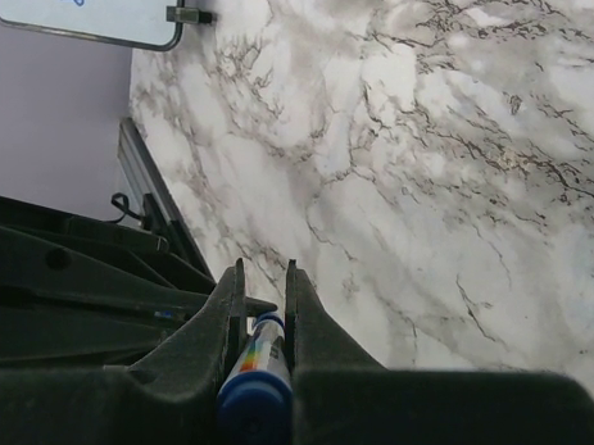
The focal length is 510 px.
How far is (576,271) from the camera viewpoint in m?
0.174

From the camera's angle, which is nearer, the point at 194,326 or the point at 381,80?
the point at 194,326

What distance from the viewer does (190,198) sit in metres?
0.527

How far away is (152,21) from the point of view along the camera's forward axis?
437mm

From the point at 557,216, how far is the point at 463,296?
0.057m

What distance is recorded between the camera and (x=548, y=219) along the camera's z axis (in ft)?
0.594

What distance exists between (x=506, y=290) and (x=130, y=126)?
0.674 metres

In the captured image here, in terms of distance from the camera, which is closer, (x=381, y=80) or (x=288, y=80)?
(x=381, y=80)

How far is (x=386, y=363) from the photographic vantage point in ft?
0.878

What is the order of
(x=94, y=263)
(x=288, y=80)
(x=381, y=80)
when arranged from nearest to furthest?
(x=94, y=263)
(x=381, y=80)
(x=288, y=80)

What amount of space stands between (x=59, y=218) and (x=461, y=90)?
7.12 inches

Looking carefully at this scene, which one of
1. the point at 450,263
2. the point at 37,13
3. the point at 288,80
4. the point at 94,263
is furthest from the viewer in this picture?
the point at 37,13

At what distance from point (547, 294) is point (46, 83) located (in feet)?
2.383

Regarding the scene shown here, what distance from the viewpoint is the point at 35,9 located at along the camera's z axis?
18.29 inches

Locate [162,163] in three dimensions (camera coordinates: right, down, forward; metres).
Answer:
(-0.164, -0.072, 0.611)

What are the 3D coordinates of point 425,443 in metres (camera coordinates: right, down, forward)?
(0.008, 0.014, 0.031)

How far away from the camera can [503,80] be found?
0.192 metres

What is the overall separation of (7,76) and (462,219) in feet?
2.268

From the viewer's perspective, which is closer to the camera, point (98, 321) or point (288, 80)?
point (98, 321)

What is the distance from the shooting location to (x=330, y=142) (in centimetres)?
29.6

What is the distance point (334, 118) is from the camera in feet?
0.953

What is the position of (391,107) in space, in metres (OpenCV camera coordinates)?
(0.047, -0.057, 0.248)

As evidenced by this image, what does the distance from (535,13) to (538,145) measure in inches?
1.85
